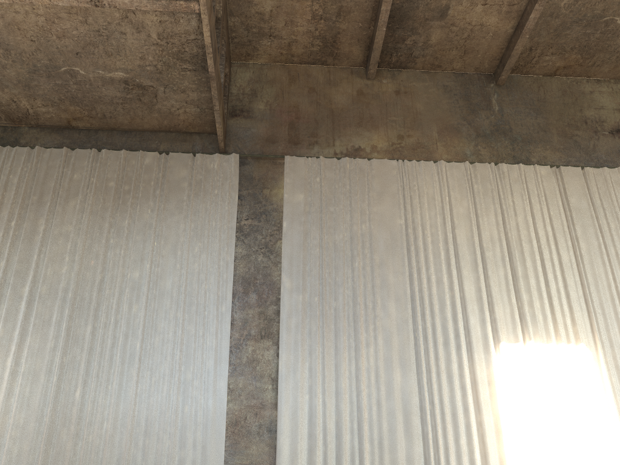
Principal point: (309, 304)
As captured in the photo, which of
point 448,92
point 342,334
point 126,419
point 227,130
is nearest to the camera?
point 126,419

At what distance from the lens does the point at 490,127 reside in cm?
1248

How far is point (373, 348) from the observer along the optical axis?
32.6 feet

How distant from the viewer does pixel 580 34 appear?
1216cm

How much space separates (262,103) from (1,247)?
6353mm

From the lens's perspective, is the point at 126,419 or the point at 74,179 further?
the point at 74,179

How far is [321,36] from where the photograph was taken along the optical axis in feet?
39.8

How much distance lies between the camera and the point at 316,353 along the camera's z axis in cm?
976

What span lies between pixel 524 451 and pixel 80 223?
9411 mm

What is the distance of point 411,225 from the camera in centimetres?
1101

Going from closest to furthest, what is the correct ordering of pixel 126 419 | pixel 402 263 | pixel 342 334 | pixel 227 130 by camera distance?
pixel 126 419 < pixel 342 334 < pixel 402 263 < pixel 227 130

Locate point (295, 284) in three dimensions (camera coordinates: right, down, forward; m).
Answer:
(-0.29, -0.38, 10.35)

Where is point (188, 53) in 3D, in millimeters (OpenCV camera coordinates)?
(-2258, -4666, 9897)

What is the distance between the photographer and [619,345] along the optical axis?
10300mm

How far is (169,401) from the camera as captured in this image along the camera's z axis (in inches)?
365

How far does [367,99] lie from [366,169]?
2.18 m

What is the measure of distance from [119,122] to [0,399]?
6.19m

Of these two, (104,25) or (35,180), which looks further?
(35,180)

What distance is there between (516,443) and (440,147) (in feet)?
21.9

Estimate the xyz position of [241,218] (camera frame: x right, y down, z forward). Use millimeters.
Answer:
(-1414, -1776, 11042)

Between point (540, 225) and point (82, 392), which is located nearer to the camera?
point (82, 392)

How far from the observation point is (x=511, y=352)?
10.1 meters

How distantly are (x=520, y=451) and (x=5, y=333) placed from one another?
9375 mm
